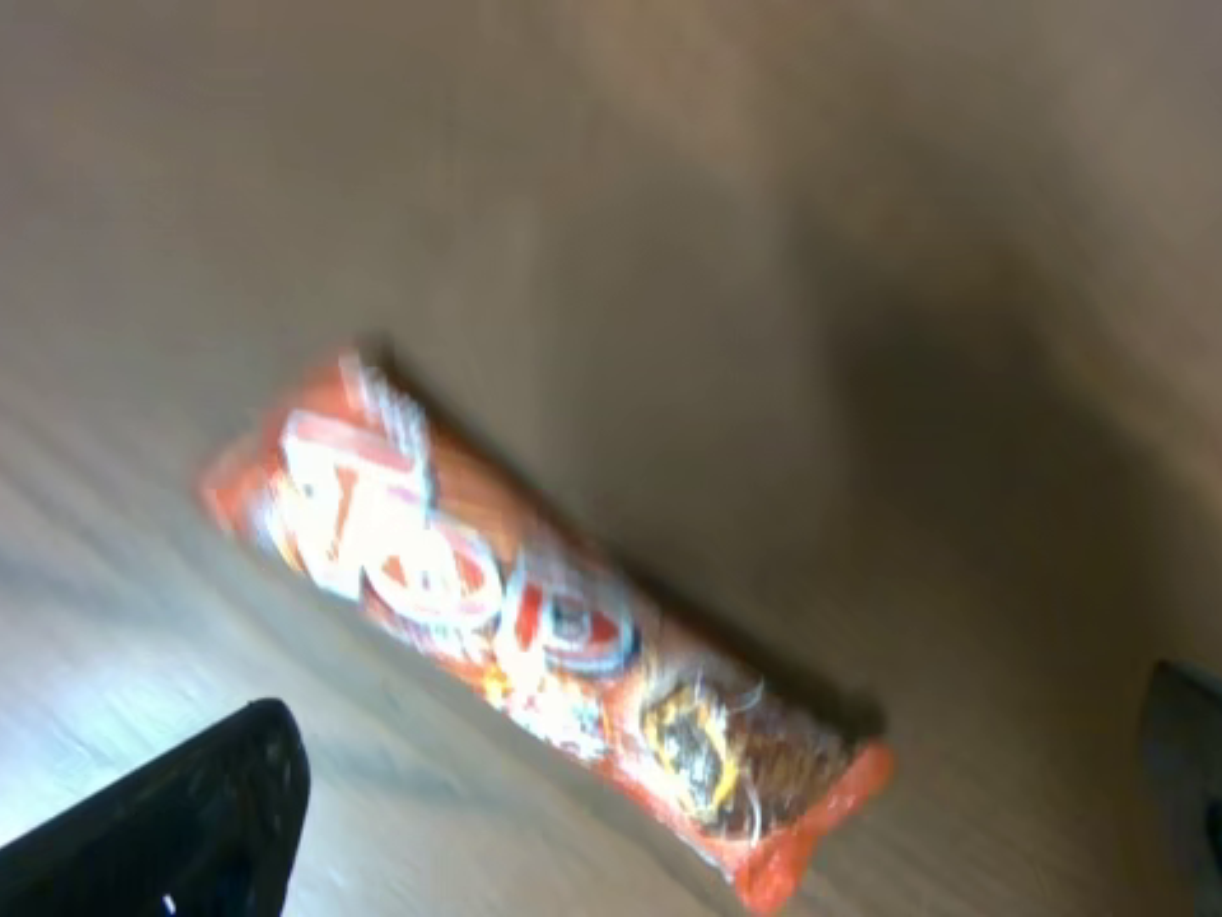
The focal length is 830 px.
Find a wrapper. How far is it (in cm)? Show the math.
Position in the image: (357, 487)
Edge pixels: (270, 422), (818, 837)
Size in pixels = √((818 - 270)² + (837 - 422)²) = 687 px
Physical size ≈ 17.0 cm
Distance from the camera = focal length × physical size / size in pixels = 830 × 17.0 / 687 = 20.5 cm
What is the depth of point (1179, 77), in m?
0.286
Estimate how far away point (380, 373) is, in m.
0.212
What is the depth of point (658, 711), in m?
0.190
